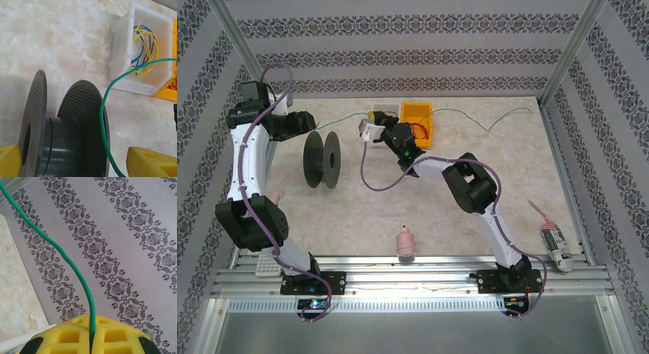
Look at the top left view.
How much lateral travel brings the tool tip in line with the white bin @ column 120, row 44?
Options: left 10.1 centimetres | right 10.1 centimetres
right 10.1 centimetres
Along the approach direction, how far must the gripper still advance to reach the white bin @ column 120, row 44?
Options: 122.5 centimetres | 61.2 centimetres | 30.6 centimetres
30.6 centimetres
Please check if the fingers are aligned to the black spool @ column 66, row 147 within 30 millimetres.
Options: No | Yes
No
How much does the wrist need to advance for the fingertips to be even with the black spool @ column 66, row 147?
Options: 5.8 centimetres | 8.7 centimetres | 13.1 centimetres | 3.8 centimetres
8.7 centimetres
